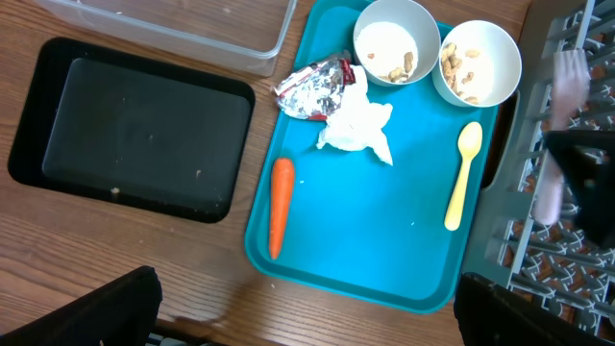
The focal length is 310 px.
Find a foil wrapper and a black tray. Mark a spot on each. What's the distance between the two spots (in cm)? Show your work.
Foil wrapper: at (310, 91), depth ≈ 41.3 cm
Black tray: at (131, 135), depth ≈ 41.9 cm
Difference in the image plane ≈ 24.9 cm
Depth difference = 41.9 − 41.3 = 0.6 cm
Total distance = √(difference in the image plane² + depth difference²) = √(24.9² + 0.6²) = 24.9 cm
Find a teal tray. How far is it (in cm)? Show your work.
Position in the image: (372, 250)
Edges: (267, 155), (474, 207)
Apparent span = √((474 − 267)² + (207 − 155)²) = 213 px
Actual span ≈ 30.3 cm
Depth = focal length × actual span ÷ apparent span = 310 × 30.3 ÷ 213 = 44.1 cm
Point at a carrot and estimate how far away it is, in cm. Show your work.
Position in the image: (282, 173)
Edges: (280, 250), (283, 158)
Apparent span = √((283 − 280)² + (250 − 158)²) = 92 px
Actual span ≈ 12.5 cm
Depth = focal length × actual span ÷ apparent span = 310 × 12.5 ÷ 92 = 42.1 cm
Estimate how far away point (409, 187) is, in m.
0.449
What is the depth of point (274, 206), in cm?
41.3
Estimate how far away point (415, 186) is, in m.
0.450
